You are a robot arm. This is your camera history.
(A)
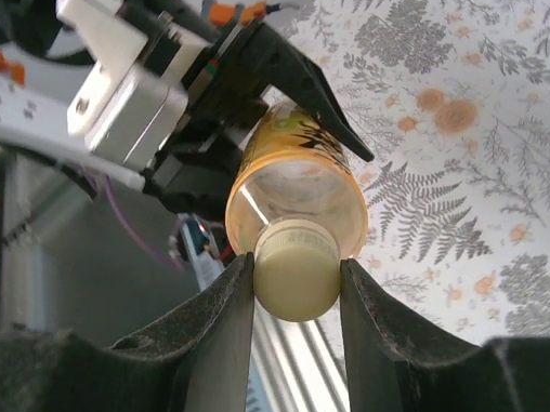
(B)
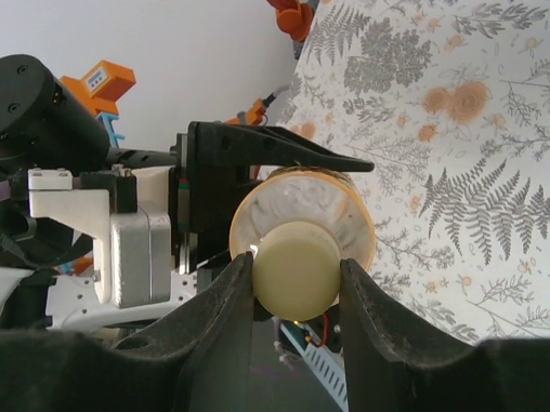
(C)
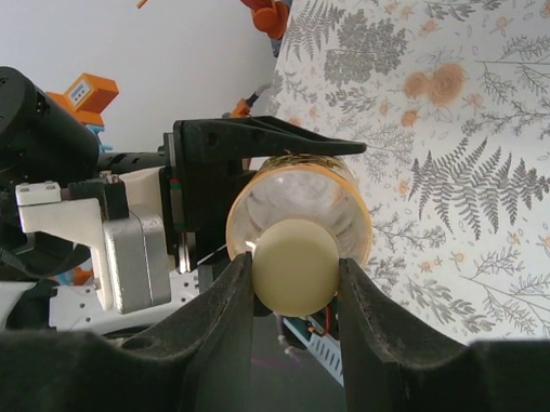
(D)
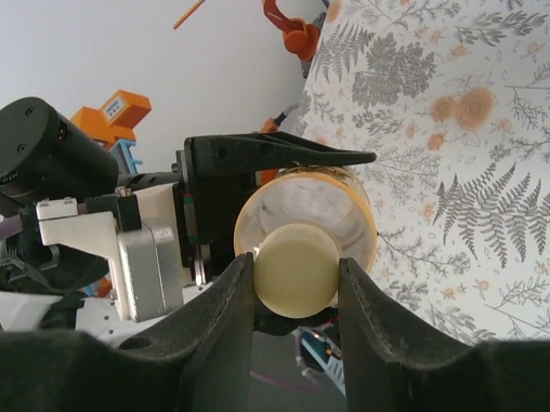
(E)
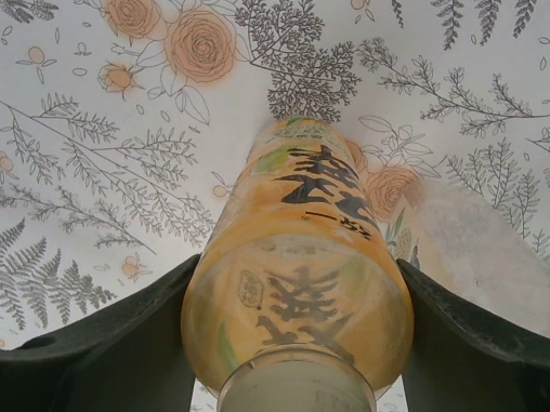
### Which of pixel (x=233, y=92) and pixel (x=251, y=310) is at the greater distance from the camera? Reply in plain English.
Out of pixel (x=233, y=92) and pixel (x=251, y=310), the one further from the camera is pixel (x=233, y=92).

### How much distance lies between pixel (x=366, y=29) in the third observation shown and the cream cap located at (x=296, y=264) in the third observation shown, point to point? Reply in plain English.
Measured in 3D, the distance from pixel (x=366, y=29) in the third observation shown to the cream cap located at (x=296, y=264) in the third observation shown is 514 millimetres.

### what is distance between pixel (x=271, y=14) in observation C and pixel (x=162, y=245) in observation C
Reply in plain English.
Between pixel (x=271, y=14) in observation C and pixel (x=162, y=245) in observation C, the distance is 705 millimetres.

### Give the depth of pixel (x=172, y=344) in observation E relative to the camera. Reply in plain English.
Pixel (x=172, y=344) in observation E sits 106 millimetres from the camera.

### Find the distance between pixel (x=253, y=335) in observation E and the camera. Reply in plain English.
The depth of pixel (x=253, y=335) in observation E is 93 millimetres.

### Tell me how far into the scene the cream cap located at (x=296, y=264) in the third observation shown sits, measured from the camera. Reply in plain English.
Along the camera's viewing axis, the cream cap located at (x=296, y=264) in the third observation shown is 137 millimetres out.

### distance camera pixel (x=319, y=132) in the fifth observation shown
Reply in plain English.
Pixel (x=319, y=132) in the fifth observation shown has a depth from the camera of 223 millimetres.

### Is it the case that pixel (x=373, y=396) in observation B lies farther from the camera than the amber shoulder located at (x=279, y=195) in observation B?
no

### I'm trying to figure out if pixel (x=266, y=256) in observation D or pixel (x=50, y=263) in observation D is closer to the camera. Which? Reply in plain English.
Of the two, pixel (x=266, y=256) in observation D and pixel (x=50, y=263) in observation D, the one nearest the camera is pixel (x=266, y=256) in observation D.

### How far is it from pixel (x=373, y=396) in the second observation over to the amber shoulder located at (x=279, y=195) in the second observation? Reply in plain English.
Pixel (x=373, y=396) in the second observation and the amber shoulder located at (x=279, y=195) in the second observation sit about 104 millimetres from each other.

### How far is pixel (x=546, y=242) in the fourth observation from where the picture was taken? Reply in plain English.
The depth of pixel (x=546, y=242) in the fourth observation is 360 millimetres.

